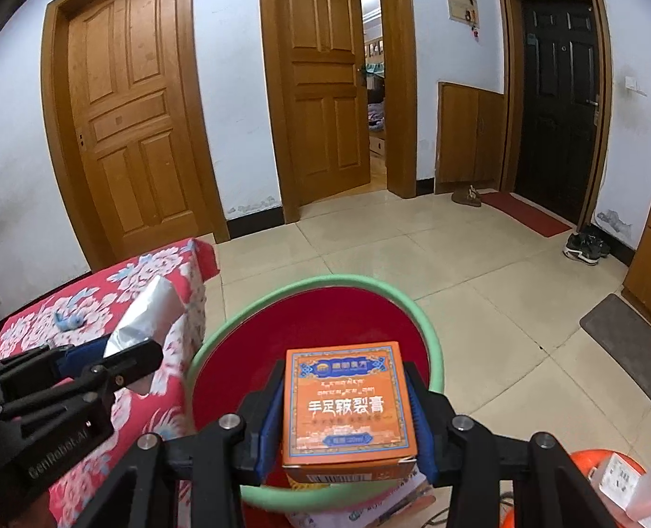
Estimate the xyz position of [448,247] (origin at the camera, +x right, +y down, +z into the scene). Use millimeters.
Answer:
(628, -95, 1395)

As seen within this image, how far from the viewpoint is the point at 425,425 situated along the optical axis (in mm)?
71

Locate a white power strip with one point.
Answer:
[626, 481]

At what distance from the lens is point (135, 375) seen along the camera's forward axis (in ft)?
0.393

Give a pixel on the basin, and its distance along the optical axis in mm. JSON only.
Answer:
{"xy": [431, 340], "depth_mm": 221}

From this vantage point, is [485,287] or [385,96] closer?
[485,287]

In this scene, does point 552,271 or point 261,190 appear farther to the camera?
point 261,190

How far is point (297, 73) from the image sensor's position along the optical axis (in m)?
1.557

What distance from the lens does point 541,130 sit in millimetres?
1637

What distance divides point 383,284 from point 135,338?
22.7 cm

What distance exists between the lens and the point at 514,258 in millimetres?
1256

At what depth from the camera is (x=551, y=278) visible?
3.576ft

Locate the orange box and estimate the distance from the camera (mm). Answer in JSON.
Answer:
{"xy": [349, 406], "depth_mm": 85}

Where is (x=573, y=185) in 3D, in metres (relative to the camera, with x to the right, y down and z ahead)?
(1.802, -0.650, 1.494)

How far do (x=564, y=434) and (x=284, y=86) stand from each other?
2.038 metres

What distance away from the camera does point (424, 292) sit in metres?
1.115

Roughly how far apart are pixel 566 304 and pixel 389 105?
5.546 feet

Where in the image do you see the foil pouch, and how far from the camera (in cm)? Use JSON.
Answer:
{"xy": [148, 314], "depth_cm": 14.5}

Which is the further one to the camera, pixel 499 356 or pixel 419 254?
pixel 419 254

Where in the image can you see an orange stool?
(593,462)

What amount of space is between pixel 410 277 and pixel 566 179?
1637mm

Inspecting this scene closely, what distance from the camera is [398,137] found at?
1.868 m
